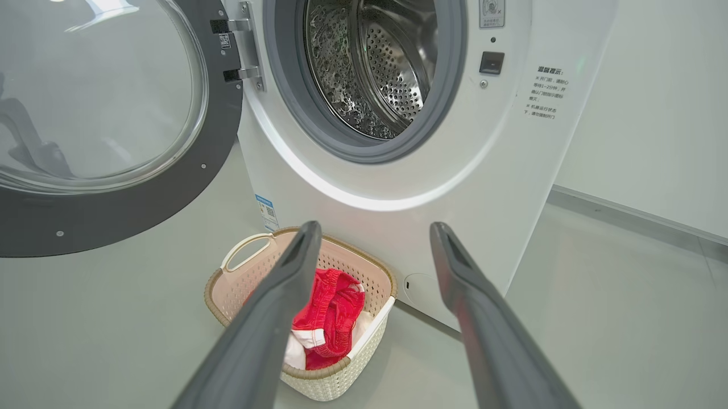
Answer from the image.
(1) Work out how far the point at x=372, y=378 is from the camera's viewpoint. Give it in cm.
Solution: 44.8
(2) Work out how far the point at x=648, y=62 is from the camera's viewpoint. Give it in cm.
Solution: 56.6
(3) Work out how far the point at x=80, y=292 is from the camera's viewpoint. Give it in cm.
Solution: 58.8
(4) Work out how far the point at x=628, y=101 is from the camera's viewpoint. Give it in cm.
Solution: 62.0
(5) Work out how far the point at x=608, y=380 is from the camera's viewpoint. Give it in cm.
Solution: 44.3
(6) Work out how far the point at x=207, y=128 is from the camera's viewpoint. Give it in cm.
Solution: 44.6
